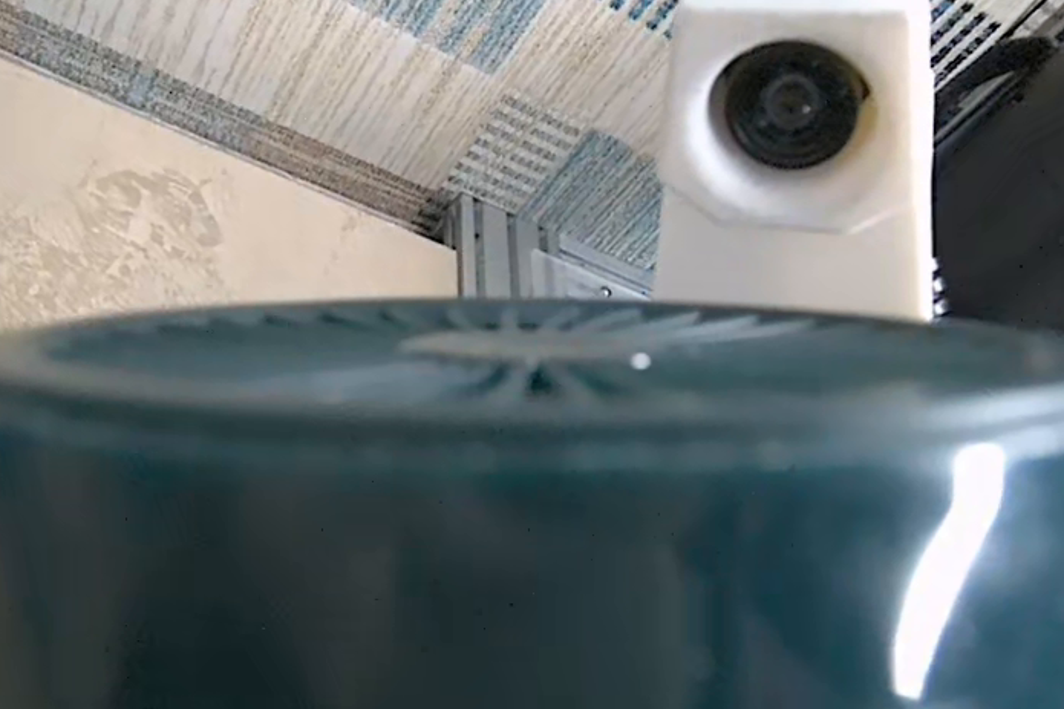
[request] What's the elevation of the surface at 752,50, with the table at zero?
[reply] Its height is 40.5 centimetres.
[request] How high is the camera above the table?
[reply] It's 46.0 centimetres up.
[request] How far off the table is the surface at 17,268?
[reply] Its height is 0.0 centimetres.
